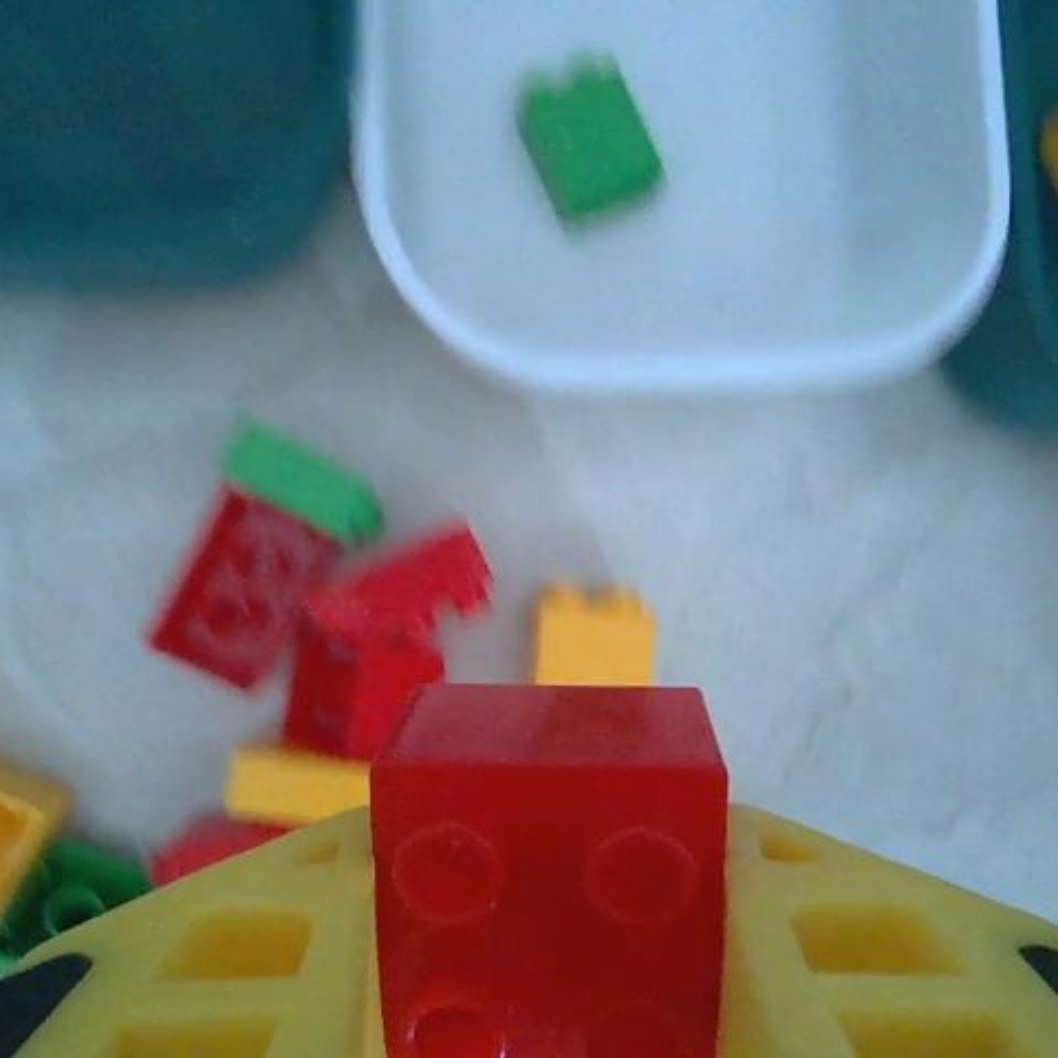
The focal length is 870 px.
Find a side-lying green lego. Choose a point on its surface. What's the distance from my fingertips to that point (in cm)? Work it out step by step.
Where the fingertips would meet: pixel (550, 859), depth ≈ 9.3 cm
Side-lying green lego: pixel (263, 463), depth ≈ 22.4 cm
Forward = object depth − fingertip depth = 22.4 − 9.3 = 13.1 cm
Right of the fingertips ≈ -7.3 cm
Down from the fingertips ≈ -5.3 cm
Straight-line distance = √(forward² + right² + down²) = √(13.1² + (-7.3)² + (-5.3)²) = 15.9 cm
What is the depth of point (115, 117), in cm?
25.1
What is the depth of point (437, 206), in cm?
26.0
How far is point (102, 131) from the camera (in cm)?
25.1
